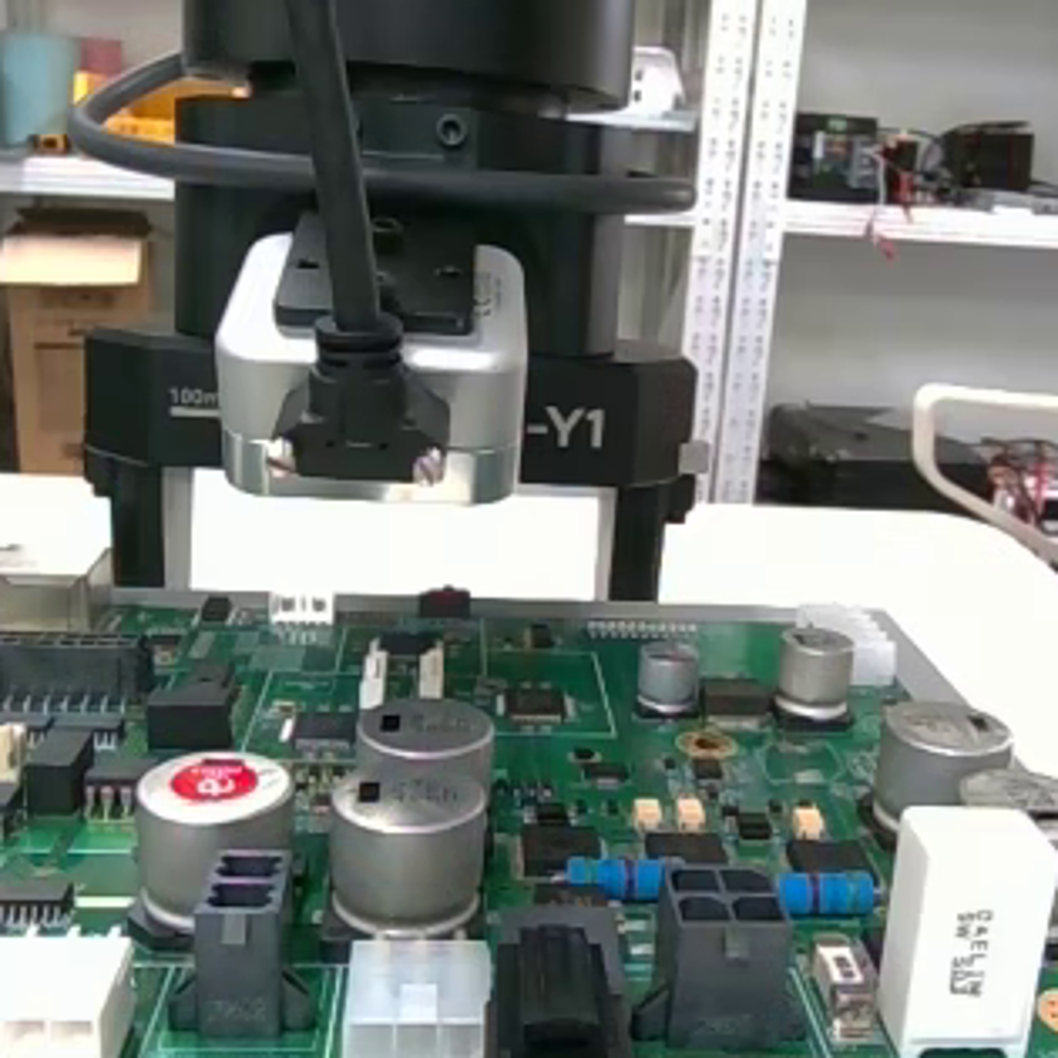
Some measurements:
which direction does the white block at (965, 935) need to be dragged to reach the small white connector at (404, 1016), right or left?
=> Left
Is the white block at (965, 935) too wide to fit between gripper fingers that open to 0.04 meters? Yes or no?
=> No
